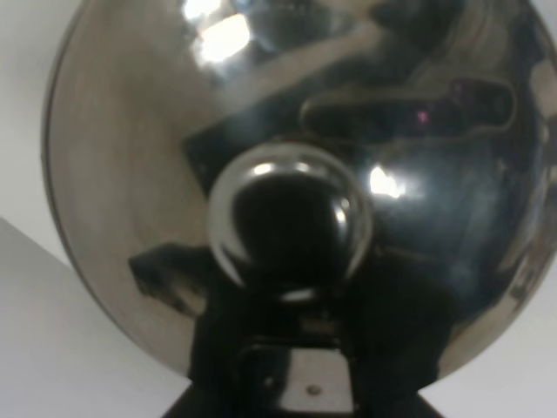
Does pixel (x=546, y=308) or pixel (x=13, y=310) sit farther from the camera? Pixel (x=13, y=310)
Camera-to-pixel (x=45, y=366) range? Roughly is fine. ~413 mm
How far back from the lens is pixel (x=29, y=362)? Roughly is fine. ~408 mm
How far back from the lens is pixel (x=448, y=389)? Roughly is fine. ~394 mm
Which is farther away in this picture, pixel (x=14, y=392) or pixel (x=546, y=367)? Pixel (x=14, y=392)
